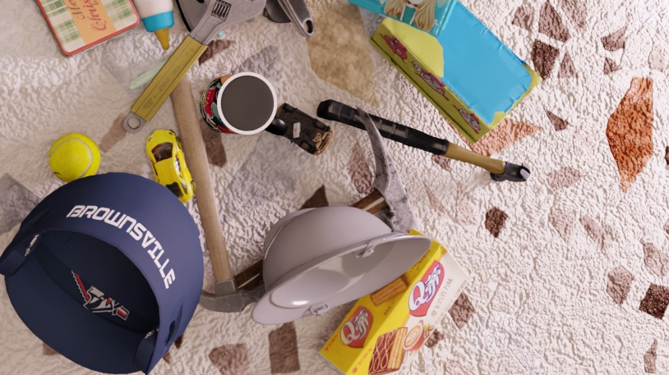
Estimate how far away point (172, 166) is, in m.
0.999
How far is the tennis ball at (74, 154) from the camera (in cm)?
97.4
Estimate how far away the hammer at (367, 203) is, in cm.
105.5
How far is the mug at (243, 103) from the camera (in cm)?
102.5
